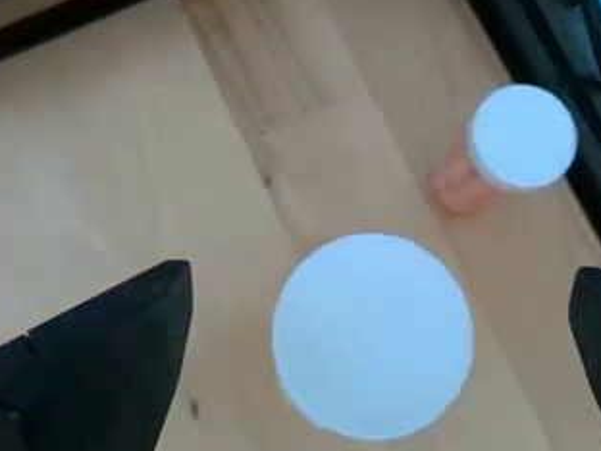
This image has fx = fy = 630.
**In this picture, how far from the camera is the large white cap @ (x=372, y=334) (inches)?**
5.4 in

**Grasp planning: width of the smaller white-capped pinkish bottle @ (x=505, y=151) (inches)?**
0.9 in

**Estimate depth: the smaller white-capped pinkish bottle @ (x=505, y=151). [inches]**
6.0 in

